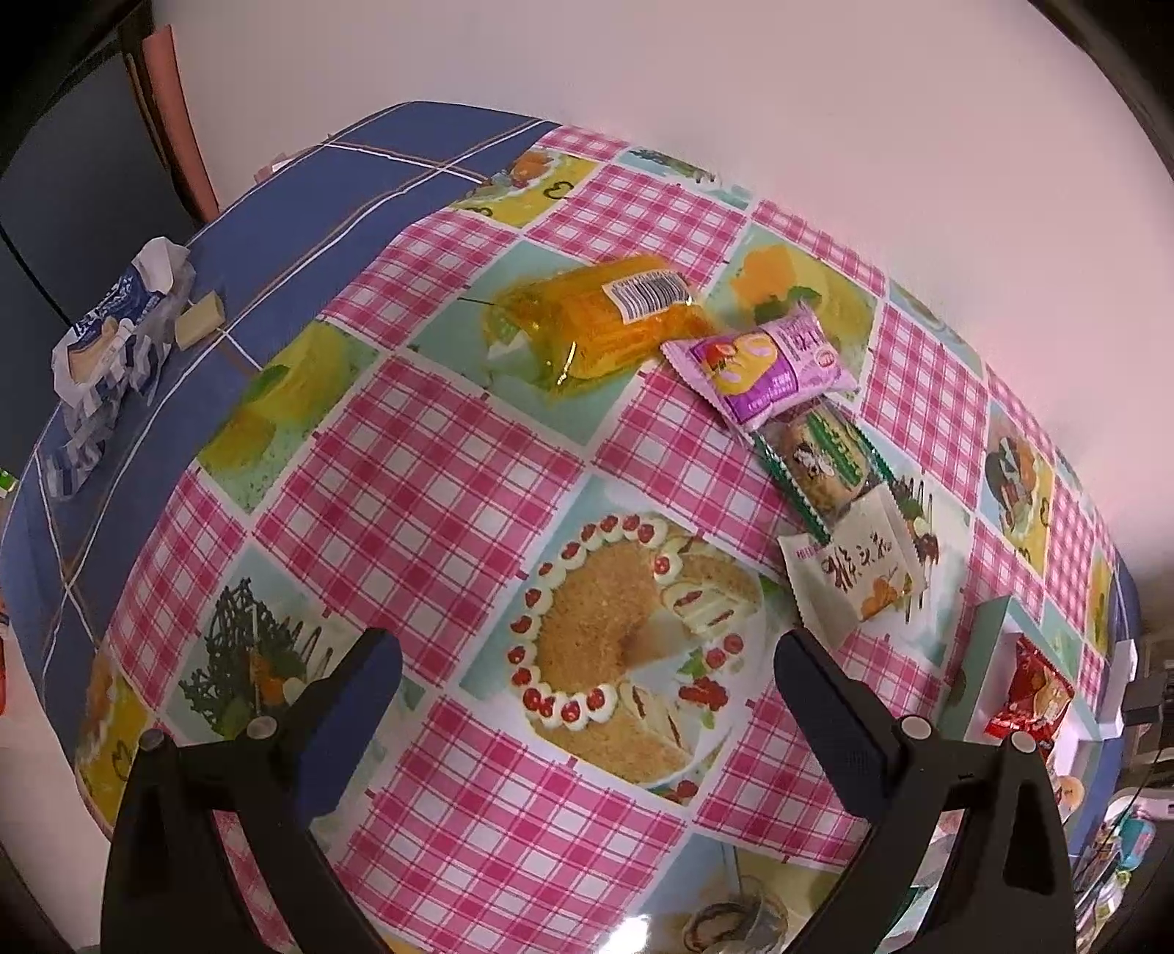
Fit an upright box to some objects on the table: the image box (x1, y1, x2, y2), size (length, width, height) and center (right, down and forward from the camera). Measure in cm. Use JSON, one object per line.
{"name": "beige snack packet", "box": [778, 483, 926, 651], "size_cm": [8.0, 6.0, 1.8], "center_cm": [13.1, 4.3, 19.0]}
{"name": "orange plastic package", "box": [495, 255, 713, 390], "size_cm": [8.4, 8.1, 4.2], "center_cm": [0.7, -9.1, 21.9]}
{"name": "green snack packet", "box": [751, 398, 894, 545], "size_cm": [6.8, 6.1, 2.5], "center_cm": [11.8, -0.8, 20.7]}
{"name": "purple snack packet", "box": [662, 302, 856, 440], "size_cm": [8.7, 5.7, 3.7], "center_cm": [8.8, -5.4, 21.6]}

